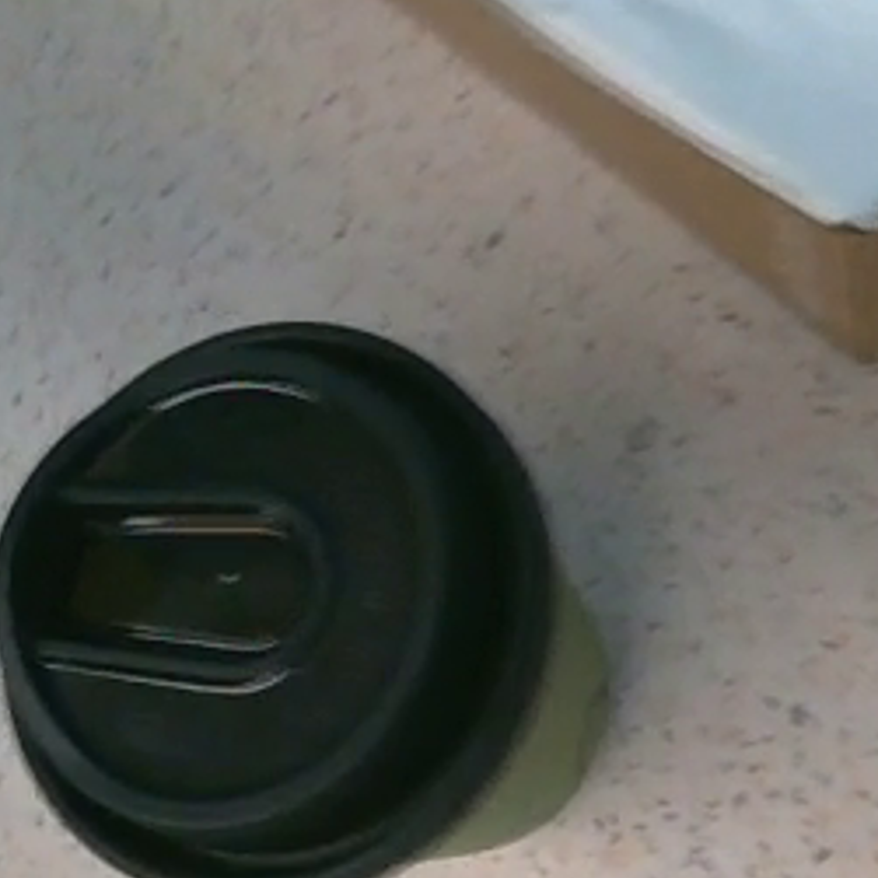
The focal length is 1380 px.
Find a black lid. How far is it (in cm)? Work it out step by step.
Pixel: (271, 575)
Edges: (23, 743), (529, 489)
Apparent span = √((529 − 23)² + (743 − 489)²) = 566 px
True span ≈ 8.1 cm
Depth = focal length × true span / apparent span = 1380 × 8.1 / 566 = 19.7 cm
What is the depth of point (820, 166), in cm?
24.5
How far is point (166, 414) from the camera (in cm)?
20.1
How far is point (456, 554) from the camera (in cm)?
18.3
